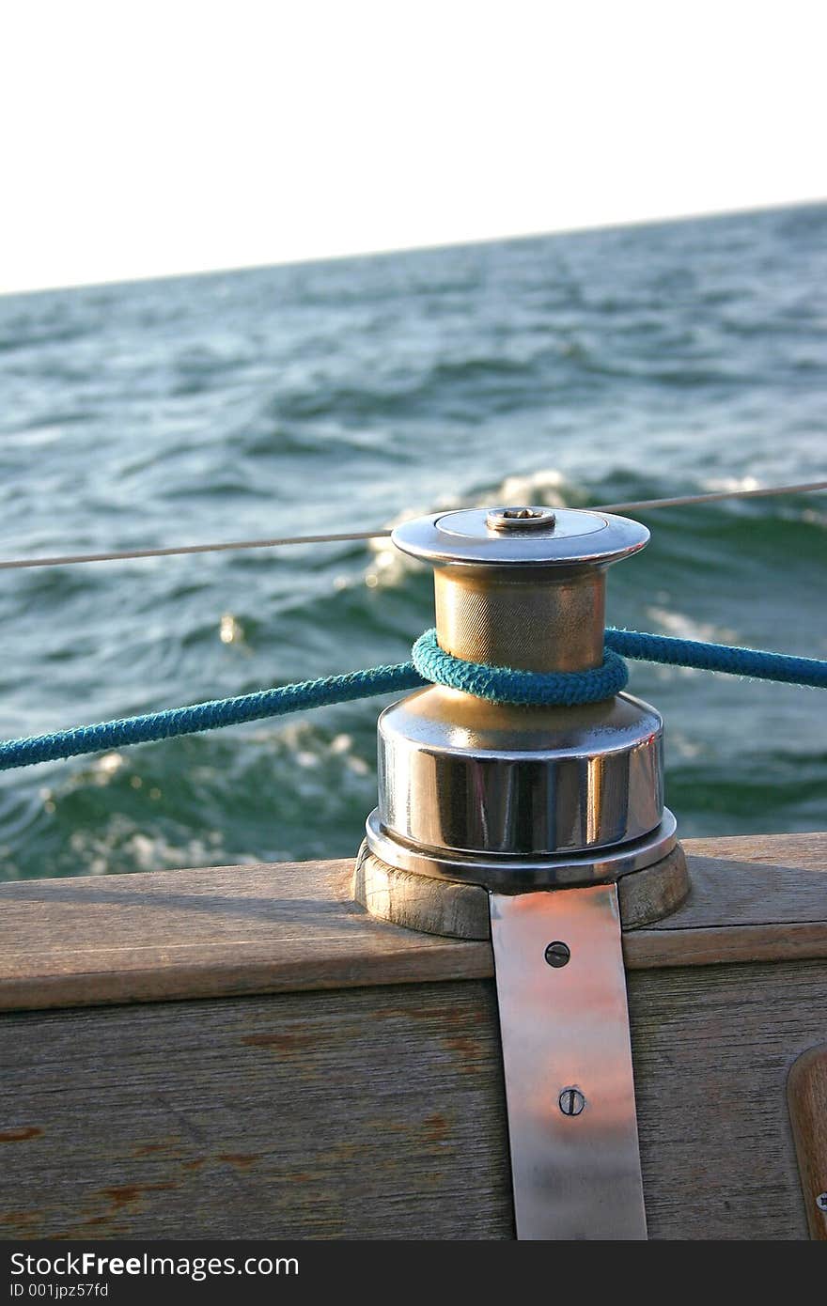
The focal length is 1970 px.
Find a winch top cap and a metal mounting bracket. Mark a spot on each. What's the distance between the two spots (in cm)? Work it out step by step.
Winch top cap: pixel (522, 536), depth ~ 89.4 cm
Metal mounting bracket: pixel (569, 1065), depth ~ 85.3 cm
Offset across the image ~ 23.2 cm
Depth offset = 89.4 - 85.3 = 4.1 cm
Total distance = sqrt(offset across the image**2 + depth offset**2) = sqrt(23.2**2 + 4.1**2) = 23.6 cm
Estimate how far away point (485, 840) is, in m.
0.88
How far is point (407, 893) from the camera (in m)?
0.90
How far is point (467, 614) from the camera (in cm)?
90.4
